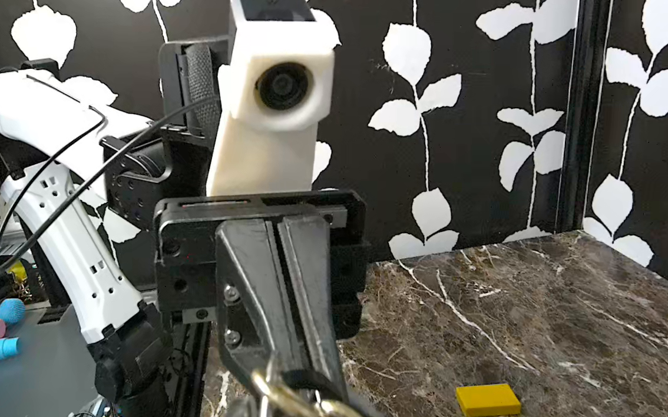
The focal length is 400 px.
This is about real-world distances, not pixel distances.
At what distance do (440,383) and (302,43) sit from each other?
50.4 centimetres

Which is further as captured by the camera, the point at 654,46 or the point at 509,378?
the point at 654,46

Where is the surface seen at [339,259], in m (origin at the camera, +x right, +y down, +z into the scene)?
(0.001, 0.021, 0.184)

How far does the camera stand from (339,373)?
11.9cm

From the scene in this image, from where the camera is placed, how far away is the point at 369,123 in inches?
28.83

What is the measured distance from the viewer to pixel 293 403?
8.7 cm

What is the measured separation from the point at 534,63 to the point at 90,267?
0.760m

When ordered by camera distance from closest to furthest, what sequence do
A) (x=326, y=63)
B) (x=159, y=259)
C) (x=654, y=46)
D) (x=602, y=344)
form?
(x=326, y=63) < (x=159, y=259) < (x=602, y=344) < (x=654, y=46)

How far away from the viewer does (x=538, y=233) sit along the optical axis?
87.8 centimetres

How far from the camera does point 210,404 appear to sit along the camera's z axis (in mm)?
512

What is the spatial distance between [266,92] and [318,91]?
0.017 metres

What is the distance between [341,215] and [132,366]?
37.8 centimetres

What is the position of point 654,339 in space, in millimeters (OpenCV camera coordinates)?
(392, 151, 594)

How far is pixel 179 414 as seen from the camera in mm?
498

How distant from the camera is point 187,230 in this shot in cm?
14.7

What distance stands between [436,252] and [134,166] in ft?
2.295

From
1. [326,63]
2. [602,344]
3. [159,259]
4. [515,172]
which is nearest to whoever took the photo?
[326,63]

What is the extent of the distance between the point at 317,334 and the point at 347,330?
6.9cm

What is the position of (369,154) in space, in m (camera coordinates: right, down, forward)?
(0.058, -0.093, 0.754)

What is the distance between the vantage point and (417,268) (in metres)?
0.761

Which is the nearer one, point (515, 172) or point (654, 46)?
point (654, 46)

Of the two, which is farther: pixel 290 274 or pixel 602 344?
pixel 602 344

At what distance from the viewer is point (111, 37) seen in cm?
58.3
